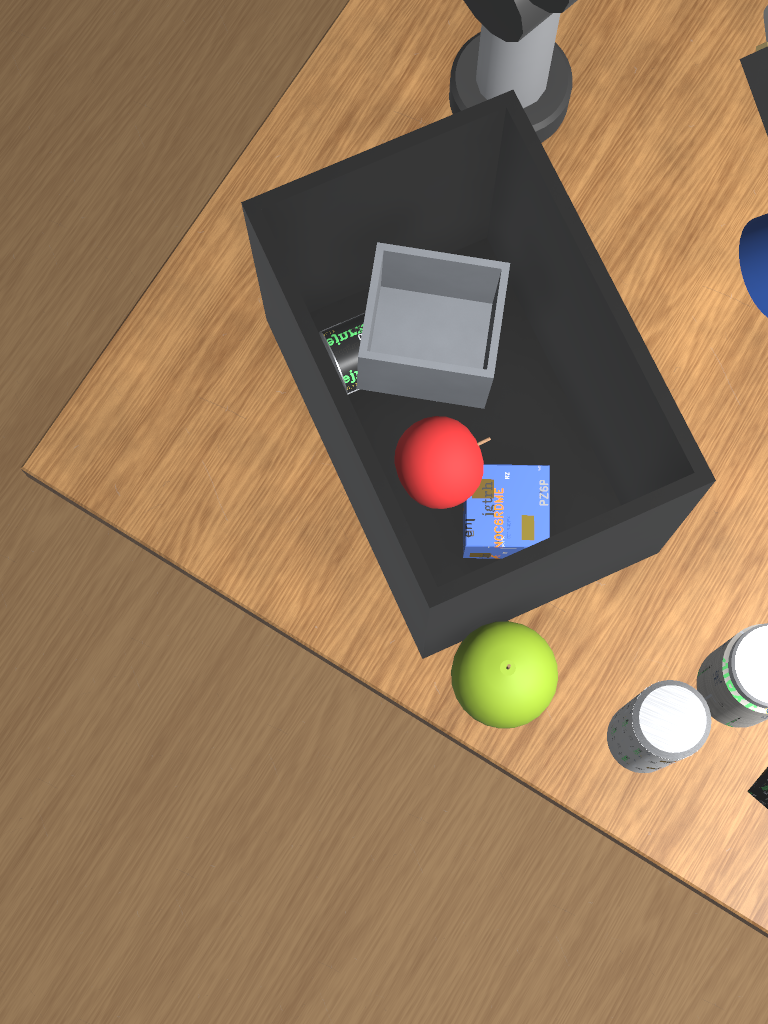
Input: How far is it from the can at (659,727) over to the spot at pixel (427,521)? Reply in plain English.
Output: Straight-line distance, the can at (659,727) to the spot at pixel (427,521): 0.26 meters.
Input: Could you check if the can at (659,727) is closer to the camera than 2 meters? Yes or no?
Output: yes
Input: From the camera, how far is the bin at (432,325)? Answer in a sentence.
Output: Measured from the camera, the bin at (432,325) is 1.19 meters away.
